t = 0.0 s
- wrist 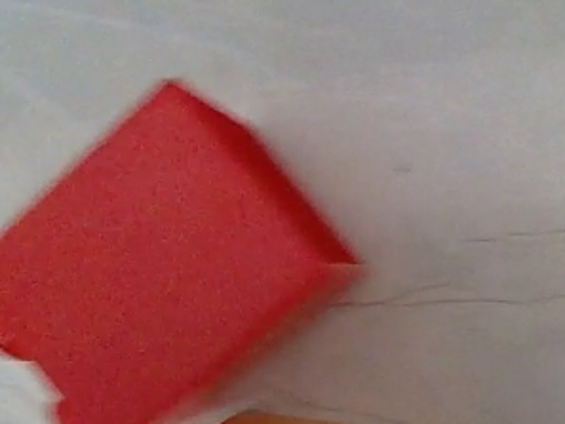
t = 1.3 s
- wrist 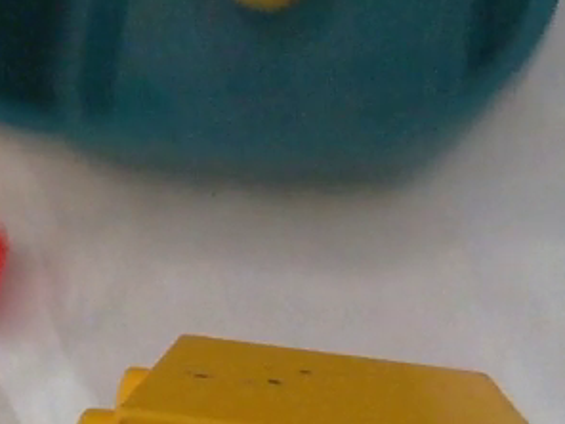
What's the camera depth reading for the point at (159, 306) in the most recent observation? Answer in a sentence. Measured from the camera, the point at (159, 306) in the most recent observation is 23.1 centimeters away.
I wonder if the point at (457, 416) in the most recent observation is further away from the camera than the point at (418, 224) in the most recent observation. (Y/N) N
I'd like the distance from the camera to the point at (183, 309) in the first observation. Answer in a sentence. Along the camera's viewing axis, the point at (183, 309) in the first observation is 9.4 centimeters out.
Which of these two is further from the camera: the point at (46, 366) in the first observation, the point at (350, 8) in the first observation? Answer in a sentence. Of the two, the point at (46, 366) in the first observation and the point at (350, 8) in the first observation, the farther is the point at (350, 8) in the first observation.
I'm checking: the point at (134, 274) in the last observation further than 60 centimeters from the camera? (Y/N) N
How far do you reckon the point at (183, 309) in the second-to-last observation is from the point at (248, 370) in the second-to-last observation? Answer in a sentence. The 3D distance between the point at (183, 309) in the second-to-last observation and the point at (248, 370) in the second-to-last observation comes to 3.3 centimeters.
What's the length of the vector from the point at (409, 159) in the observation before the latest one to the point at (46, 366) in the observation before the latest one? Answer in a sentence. The vector from the point at (409, 159) in the observation before the latest one to the point at (46, 366) in the observation before the latest one has a length of 6.1 centimeters.
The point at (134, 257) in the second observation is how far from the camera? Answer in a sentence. The distance from the camera to the point at (134, 257) in the second observation is 23.7 centimeters.
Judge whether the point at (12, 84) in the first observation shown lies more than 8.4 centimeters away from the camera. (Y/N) Y
